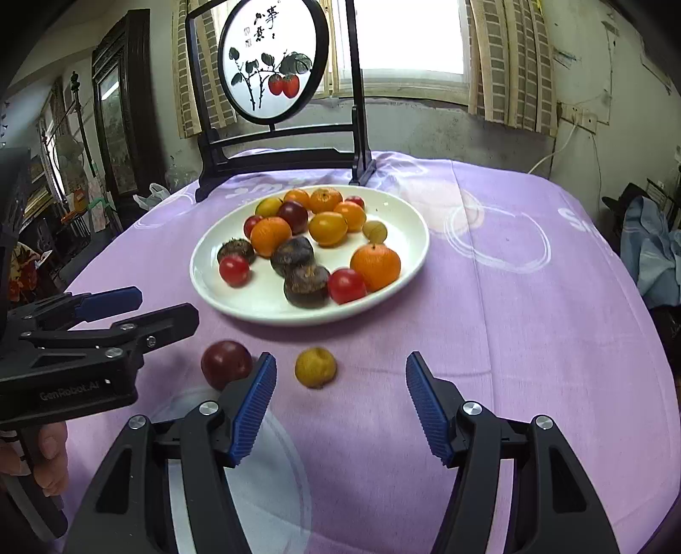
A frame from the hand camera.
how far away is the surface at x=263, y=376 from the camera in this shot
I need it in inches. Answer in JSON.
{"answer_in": 3.9}

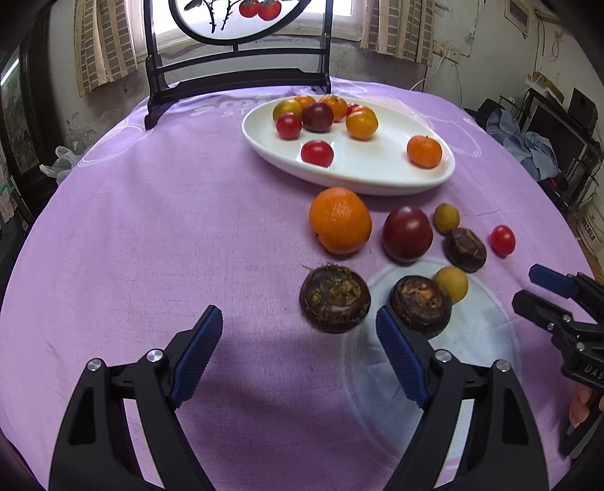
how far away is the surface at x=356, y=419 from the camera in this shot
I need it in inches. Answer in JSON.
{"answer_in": 3.9}

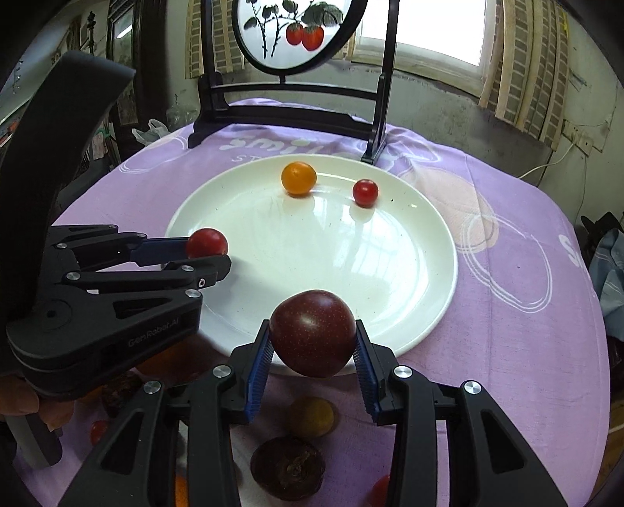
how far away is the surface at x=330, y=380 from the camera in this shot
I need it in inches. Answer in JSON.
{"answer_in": 5.7}

